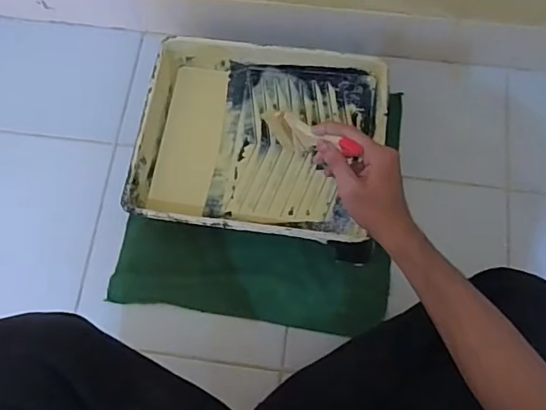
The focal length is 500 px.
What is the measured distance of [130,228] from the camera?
73.3 cm

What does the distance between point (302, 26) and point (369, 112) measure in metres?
0.19

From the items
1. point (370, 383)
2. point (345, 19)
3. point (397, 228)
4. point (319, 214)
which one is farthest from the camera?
point (345, 19)

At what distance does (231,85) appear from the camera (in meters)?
0.79

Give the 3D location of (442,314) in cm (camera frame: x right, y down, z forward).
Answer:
(16.0, 10.3, 48.1)

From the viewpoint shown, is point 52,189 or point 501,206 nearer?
point 501,206

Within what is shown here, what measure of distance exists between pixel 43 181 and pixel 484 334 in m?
0.74

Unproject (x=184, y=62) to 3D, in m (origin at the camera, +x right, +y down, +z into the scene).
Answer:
(-0.139, -0.224, 0.786)

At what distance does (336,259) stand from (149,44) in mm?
462

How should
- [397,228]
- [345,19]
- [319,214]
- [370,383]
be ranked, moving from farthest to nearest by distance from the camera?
1. [345,19]
2. [319,214]
3. [370,383]
4. [397,228]

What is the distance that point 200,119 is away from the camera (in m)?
0.78

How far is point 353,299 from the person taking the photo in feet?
2.29

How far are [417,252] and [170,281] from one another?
368 mm

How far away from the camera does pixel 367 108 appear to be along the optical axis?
0.74 metres

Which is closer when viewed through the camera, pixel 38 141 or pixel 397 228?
pixel 397 228

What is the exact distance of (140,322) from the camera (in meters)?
0.71

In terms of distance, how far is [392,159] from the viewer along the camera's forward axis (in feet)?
1.70

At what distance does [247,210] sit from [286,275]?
0.347 ft

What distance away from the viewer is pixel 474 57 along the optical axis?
791mm

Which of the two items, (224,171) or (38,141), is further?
(38,141)

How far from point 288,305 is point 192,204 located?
0.20m

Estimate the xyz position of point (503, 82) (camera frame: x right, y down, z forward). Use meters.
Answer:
(0.355, -0.189, 0.781)

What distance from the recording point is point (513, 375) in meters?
0.43
